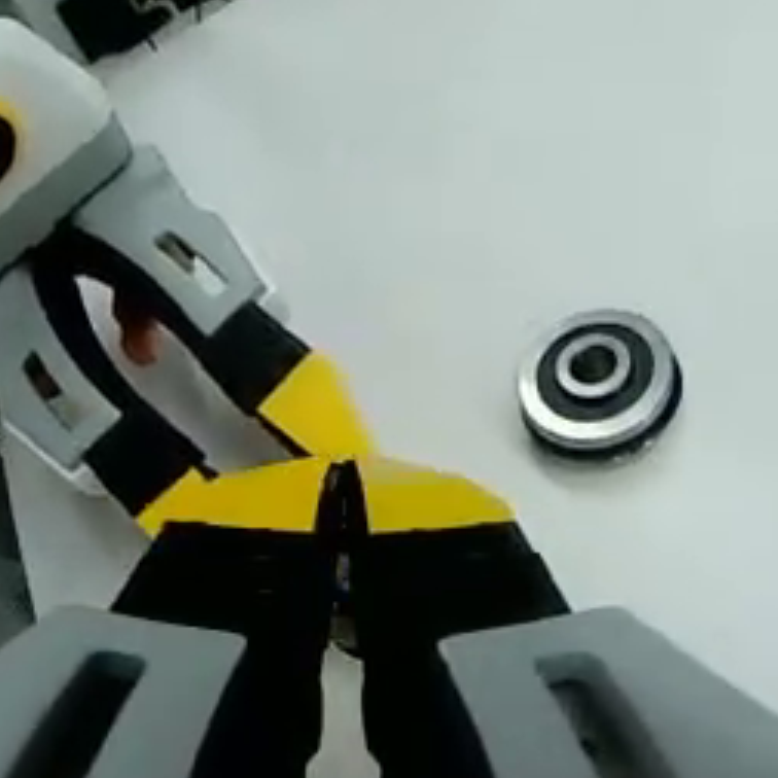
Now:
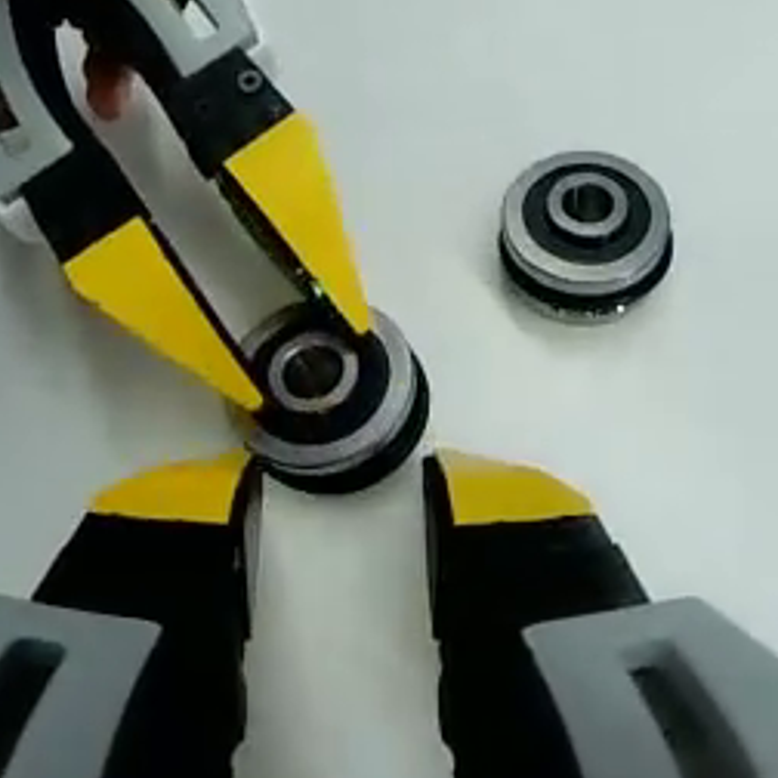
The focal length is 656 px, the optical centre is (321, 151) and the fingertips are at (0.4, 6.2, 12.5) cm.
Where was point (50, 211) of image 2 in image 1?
[114, 474]
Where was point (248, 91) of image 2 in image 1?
[267, 339]
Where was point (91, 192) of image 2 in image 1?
[146, 452]
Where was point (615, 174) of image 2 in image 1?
[616, 328]
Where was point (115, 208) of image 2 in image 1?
[170, 462]
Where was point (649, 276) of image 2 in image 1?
[663, 412]
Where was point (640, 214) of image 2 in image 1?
[644, 362]
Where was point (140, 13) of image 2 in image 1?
[154, 279]
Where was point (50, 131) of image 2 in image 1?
[96, 398]
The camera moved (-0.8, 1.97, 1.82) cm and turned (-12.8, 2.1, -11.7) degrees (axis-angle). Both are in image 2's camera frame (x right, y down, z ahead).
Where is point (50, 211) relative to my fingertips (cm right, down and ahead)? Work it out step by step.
Same point in image 1: (114, 474)
Lens distortion: too large to triangulate
Depth by eye ~ 13.1 cm
Right of the camera ~ -5.8 cm
Down from the camera ~ 1.3 cm
Offset = (right, down, depth) - fingertips = (-5.8, 1.3, 13.1) - (0.4, 6.2, 12.5) = (-6.2, -4.9, 0.6) cm
Between the fingers? no
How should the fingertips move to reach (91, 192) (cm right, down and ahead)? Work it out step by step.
Same point in image 1: (146, 452)
Lens distortion: too large to triangulate
Depth by eye ~ 13.3 cm
Right of the camera ~ -4.9 cm
Down from the camera ~ 0.9 cm
Offset = (right, down, depth) - fingertips = (-4.9, 0.9, 13.3) - (0.4, 6.2, 12.5) = (-5.3, -5.3, 0.8) cm
Between the fingers? no
